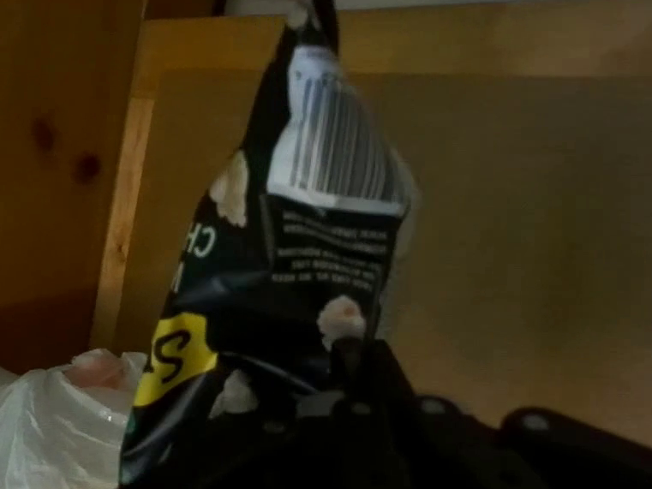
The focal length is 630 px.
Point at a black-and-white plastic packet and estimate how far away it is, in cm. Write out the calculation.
Pixel: (302, 217)
Opposite edges: (191, 225), (385, 289)
Size in pixels = √((385 − 191)² + (289 − 225)²) = 204 px
True size ≈ 4.9 cm
Distance = focal length × true size / size in pixels = 630 × 4.9 / 204 = 15.1 cm
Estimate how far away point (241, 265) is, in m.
0.146
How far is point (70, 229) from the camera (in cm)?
59.9
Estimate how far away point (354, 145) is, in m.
0.141
